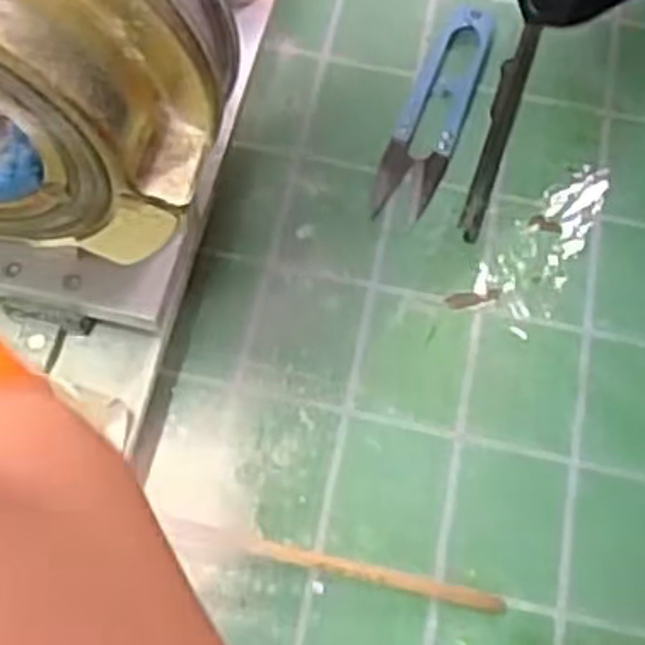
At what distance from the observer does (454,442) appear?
1.079 feet

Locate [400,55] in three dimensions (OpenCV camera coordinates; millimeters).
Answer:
(32, -110, 393)

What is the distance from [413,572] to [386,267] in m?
0.10

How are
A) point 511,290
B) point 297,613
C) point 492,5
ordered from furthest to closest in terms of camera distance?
point 492,5 > point 511,290 > point 297,613

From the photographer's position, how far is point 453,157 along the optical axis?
371mm

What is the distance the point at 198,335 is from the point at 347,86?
119mm

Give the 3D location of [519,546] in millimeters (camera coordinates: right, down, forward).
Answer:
(62, 70, 318)

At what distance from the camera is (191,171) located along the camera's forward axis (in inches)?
8.37

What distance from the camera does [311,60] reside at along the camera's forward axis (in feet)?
1.27

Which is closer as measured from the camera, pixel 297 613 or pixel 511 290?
pixel 297 613

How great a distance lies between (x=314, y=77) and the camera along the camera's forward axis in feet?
1.26

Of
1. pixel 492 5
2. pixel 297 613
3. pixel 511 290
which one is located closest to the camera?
pixel 297 613

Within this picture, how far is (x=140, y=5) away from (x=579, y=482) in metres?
0.22

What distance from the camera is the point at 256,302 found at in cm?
34.8

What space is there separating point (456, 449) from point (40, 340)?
0.456ft

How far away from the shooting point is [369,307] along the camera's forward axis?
0.35 metres

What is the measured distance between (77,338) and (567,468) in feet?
0.54

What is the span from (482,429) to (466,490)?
2.1cm

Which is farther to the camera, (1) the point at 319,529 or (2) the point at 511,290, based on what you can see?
(2) the point at 511,290

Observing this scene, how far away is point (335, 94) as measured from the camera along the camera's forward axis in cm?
38.2

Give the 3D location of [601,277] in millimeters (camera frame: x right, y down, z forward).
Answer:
(101, -17, 354)

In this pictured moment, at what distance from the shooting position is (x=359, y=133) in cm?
37.6

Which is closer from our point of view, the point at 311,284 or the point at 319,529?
the point at 319,529
